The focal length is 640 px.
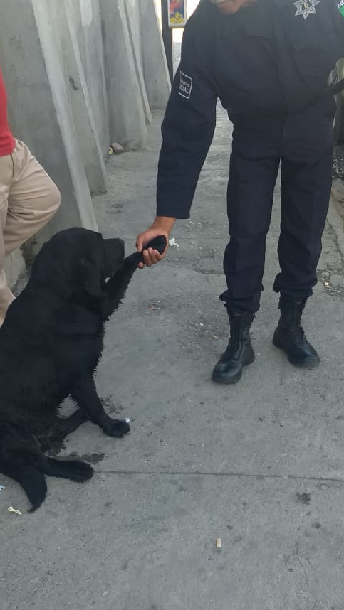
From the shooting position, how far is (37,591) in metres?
2.03

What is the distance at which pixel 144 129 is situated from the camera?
23.6 feet

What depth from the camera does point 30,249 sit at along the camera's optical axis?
14.0ft

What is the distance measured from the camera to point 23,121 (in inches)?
156

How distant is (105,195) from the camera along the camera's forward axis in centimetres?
570

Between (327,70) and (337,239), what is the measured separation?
2114 millimetres

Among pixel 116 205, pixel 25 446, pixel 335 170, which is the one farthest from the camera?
pixel 335 170

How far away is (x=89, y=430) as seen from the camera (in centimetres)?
281

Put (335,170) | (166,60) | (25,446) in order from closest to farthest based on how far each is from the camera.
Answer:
(25,446), (335,170), (166,60)

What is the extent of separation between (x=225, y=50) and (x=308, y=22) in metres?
0.33

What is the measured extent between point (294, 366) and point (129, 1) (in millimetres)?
6171

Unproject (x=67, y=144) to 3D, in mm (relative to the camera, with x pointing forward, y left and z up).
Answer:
(4061, 648, 993)

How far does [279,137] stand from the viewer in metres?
2.83

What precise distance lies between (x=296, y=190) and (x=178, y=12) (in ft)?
21.5

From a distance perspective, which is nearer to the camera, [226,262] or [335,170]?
[226,262]

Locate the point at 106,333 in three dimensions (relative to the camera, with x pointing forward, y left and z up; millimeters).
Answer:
(3550, 360, -160)

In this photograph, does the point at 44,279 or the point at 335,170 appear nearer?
the point at 44,279

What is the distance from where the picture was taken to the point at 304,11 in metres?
2.53

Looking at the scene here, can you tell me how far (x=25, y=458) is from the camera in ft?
8.00

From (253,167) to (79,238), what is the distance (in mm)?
900

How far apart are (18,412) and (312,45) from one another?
6.02 feet

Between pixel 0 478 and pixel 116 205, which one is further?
pixel 116 205

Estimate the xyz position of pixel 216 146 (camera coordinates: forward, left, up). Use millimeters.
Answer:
(7188, -496, 1750)
